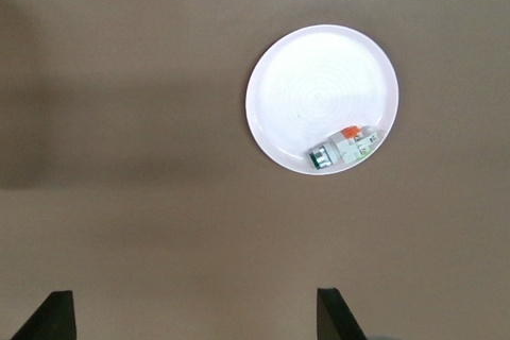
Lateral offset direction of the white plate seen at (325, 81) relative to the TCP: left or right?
right

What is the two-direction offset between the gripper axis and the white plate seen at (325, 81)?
right: 0.140m; up: 0.100m

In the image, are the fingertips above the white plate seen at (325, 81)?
no

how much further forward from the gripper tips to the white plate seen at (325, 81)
approx. 0.355m

